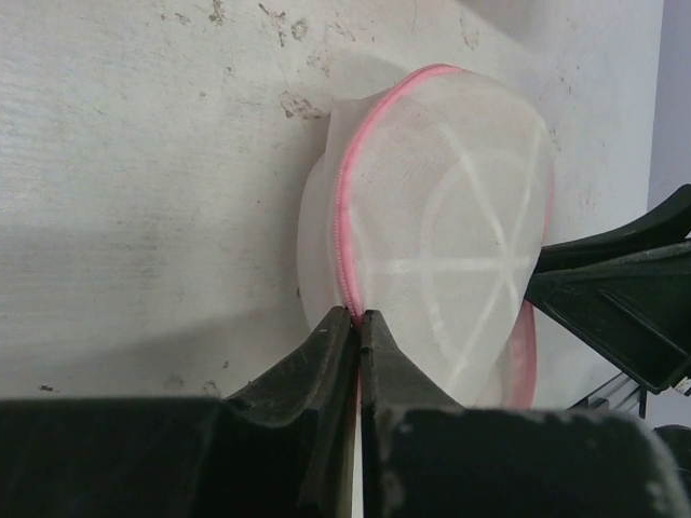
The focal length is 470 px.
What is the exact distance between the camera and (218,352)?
18.5 cm

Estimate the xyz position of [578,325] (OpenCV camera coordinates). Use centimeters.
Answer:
(11.4, 3.2, 22.1)

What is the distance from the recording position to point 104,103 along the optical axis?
0.150m

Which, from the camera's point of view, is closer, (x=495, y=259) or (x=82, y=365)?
(x=82, y=365)

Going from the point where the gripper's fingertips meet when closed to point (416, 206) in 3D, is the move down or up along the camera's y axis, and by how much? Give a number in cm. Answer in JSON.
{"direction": "up", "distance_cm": 3.8}

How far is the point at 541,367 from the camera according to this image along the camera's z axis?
412 millimetres

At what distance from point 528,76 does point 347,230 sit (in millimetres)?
281

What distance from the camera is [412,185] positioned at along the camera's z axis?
16.7 centimetres

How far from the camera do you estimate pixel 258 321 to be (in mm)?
196

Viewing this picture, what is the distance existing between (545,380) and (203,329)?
35.3cm

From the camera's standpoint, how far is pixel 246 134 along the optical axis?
0.611 feet

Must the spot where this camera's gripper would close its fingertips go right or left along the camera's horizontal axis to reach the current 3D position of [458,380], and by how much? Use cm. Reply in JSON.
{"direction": "right", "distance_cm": 4.1}

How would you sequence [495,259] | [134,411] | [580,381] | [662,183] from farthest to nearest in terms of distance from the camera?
[662,183], [580,381], [495,259], [134,411]

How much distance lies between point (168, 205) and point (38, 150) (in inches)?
1.60

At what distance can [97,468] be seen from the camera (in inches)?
1.24

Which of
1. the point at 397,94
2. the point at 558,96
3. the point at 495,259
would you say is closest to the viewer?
the point at 397,94

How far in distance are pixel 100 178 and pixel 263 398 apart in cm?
10.9

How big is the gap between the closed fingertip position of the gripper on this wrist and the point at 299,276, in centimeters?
5.9

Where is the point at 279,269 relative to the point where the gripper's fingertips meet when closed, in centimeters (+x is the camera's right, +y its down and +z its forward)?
(-3.2, -1.4, 5.2)

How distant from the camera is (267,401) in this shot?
0.076m

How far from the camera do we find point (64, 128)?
0.143m

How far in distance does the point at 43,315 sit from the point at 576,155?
443 mm

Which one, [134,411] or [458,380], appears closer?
[134,411]

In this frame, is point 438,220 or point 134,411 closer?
point 134,411

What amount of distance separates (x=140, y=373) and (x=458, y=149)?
141mm

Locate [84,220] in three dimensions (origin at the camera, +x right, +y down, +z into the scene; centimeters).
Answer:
(-8.0, -1.2, 14.9)

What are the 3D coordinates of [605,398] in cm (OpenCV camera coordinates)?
(32.5, 17.5, 55.9)
